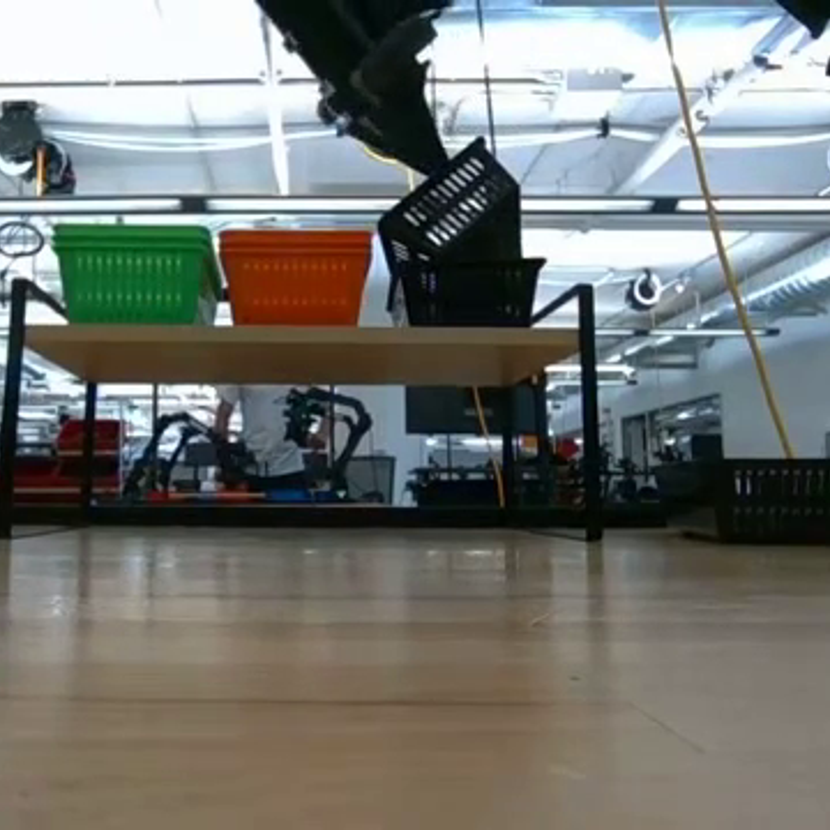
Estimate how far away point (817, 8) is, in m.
0.44
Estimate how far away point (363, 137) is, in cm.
58.6
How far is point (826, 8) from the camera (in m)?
0.43
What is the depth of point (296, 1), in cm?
51.1
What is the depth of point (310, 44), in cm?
52.5
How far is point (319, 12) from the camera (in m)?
0.51
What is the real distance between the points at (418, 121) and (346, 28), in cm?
7.9
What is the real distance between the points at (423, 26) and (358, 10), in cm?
8.1
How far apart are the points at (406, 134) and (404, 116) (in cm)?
1.3
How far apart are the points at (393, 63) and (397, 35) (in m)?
0.02
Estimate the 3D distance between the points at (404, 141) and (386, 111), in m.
0.03
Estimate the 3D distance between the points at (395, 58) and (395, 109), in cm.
6.9
